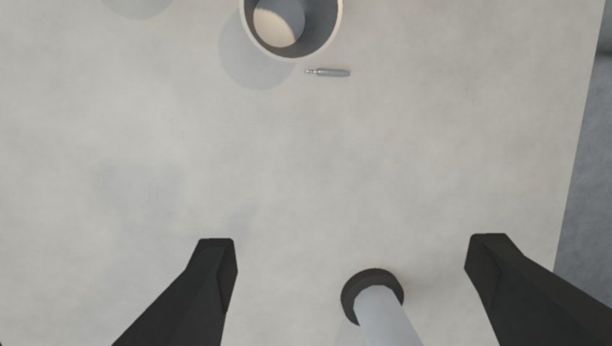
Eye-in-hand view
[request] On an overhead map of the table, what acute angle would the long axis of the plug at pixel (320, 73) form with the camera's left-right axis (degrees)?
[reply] 3
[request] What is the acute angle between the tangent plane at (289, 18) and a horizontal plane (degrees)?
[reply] 0
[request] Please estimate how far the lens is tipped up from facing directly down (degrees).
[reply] 21
